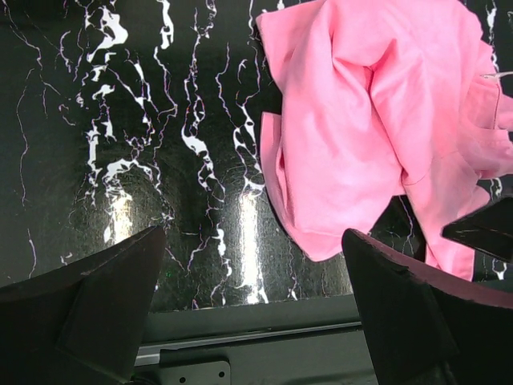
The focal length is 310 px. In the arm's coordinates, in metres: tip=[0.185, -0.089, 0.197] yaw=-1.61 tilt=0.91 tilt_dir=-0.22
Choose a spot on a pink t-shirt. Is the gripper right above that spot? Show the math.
Pink t-shirt: pixel (369, 137)
Going straight down, the gripper lands at: (214, 217)
Offset right in the picture ≈ 0.170 m
Offset up in the picture ≈ 0.091 m
Picture right, in the arm's axes = (cos(yaw), sin(yaw)) = (cos(-1.61), sin(-1.61)) = (-0.039, -0.999)
Picture up, in the arm's axes = (-sin(yaw), cos(yaw)) = (0.999, -0.039)
Move = offset right × picture right + offset up × picture up = 0.170 × (-0.039, -0.999) + 0.091 × (0.999, -0.039) = (0.084, -0.173) m
Target = tip + move = (0.185, -0.089) + (0.084, -0.173) = (0.269, -0.262) m
Distance to move = √(0.084² + (-0.173)²) = 0.192 m
Lined up (within 0.02 m)? 0.192 ≥ 0.02, so no
